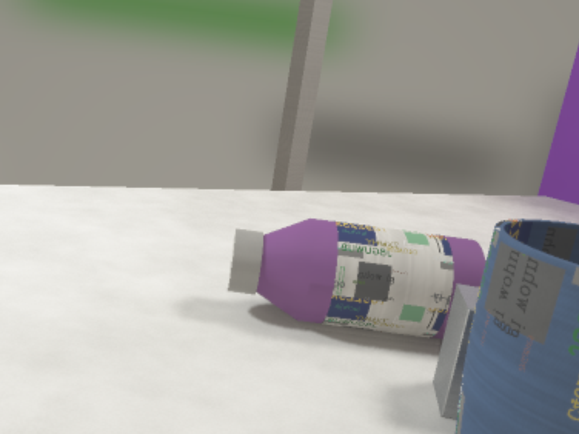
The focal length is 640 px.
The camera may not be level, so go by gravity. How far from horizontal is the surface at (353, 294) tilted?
Approximately 86°
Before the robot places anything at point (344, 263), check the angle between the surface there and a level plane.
Approximately 62°
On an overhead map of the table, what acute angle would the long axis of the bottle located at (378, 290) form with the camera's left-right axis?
Approximately 4°
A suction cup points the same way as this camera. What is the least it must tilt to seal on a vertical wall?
Approximately 12°
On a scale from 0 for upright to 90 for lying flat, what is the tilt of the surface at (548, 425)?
Approximately 4°
